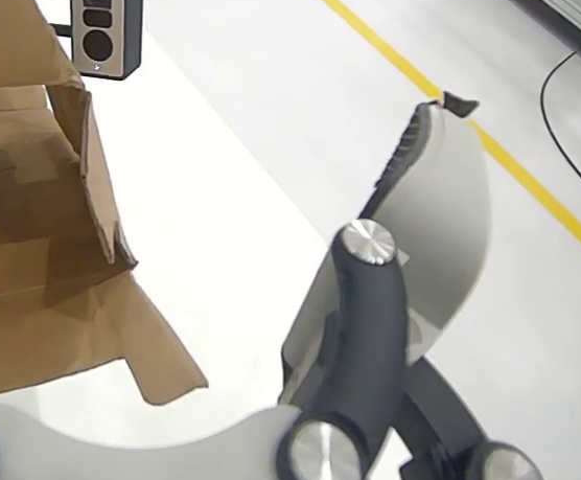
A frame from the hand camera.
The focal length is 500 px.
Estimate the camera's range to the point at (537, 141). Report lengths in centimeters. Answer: It's about 208.9 centimeters away.
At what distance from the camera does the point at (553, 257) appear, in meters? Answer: 1.784 meters or so.
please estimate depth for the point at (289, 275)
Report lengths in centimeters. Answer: Its depth is about 58.4 centimeters.
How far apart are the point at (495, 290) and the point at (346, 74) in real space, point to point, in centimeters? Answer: Approximately 80.0 centimeters.
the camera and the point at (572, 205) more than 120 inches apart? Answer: no
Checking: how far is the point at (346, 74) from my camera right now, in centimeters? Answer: 177.7 centimeters, roughly.
